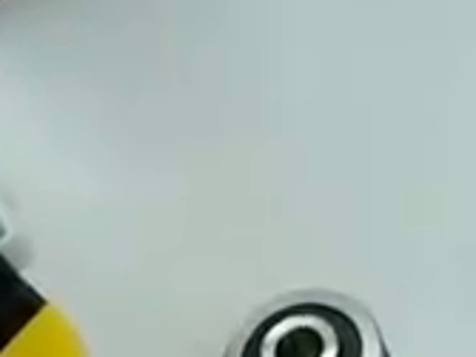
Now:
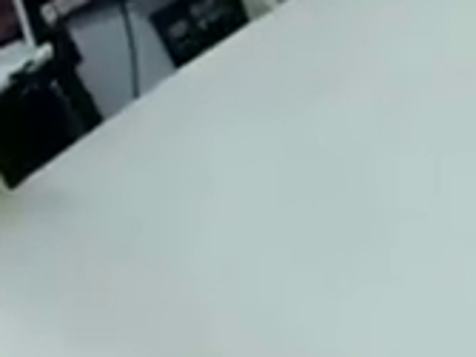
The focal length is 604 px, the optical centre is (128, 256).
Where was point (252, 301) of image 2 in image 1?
[355, 75]
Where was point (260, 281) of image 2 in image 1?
[364, 55]
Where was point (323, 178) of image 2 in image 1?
out of view
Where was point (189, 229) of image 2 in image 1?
out of view
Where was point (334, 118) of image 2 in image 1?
out of view
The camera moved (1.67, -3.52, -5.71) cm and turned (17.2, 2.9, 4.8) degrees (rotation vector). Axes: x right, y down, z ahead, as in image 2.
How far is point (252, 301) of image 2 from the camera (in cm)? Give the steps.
In image 1: (355, 75)
Lens distortion: too large to triangulate
Depth by eye ≈ 32.3 cm
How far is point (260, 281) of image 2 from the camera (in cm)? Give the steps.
In image 1: (364, 55)
Lens distortion: too large to triangulate
Depth by eye ≈ 33.4 cm
